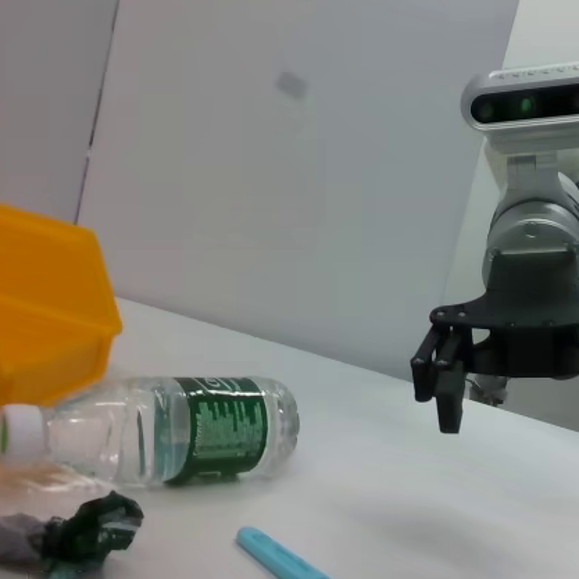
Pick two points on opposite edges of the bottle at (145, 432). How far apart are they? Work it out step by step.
Actual size ≈ 6.0 cm
Endpoints: (145, 378), (145, 485)
Size in the image = 485 − 378 = 107 px
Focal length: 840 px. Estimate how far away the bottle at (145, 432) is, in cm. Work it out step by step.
Depth = focal length × actual size ÷ size in the image = 840 × 6.0 ÷ 107 = 47.1 cm
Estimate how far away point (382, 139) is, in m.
0.865
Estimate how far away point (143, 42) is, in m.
0.890
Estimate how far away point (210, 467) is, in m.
0.503
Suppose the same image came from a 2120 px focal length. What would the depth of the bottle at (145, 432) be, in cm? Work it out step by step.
Depth = focal length × actual size ÷ size in the image = 2120 × 6.0 ÷ 107 = 118.9 cm
